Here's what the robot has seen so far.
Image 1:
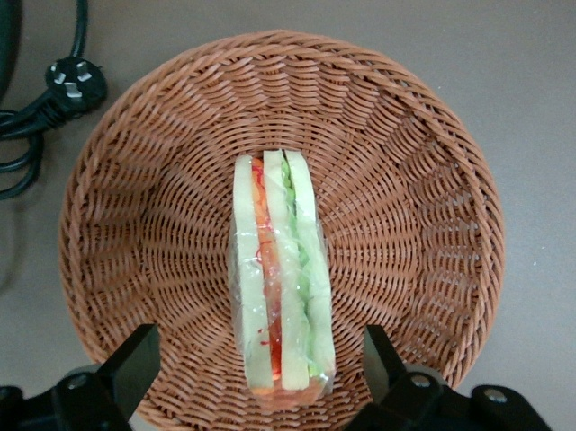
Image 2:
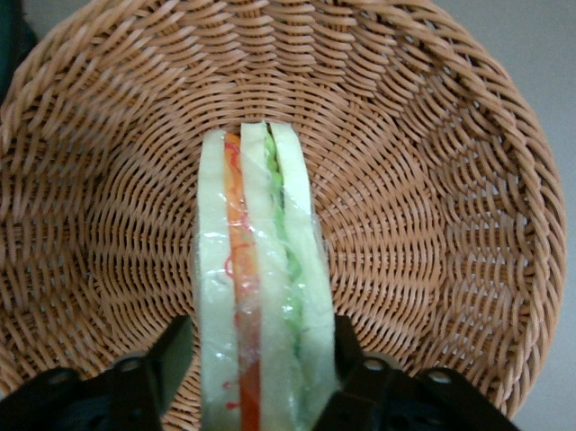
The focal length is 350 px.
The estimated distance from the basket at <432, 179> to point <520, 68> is 8.8 cm.
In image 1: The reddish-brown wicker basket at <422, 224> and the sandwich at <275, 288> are 13.7 cm apart.
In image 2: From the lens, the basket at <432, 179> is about 20.2 cm away.
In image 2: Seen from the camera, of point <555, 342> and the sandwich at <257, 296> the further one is point <555, 342>.
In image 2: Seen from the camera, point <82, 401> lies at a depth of 10.4 cm.
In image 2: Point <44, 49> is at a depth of 15.5 cm.
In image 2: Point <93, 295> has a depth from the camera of 21.4 cm.
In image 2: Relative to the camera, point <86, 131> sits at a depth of 18.7 cm.
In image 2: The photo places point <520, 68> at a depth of 20.8 cm.
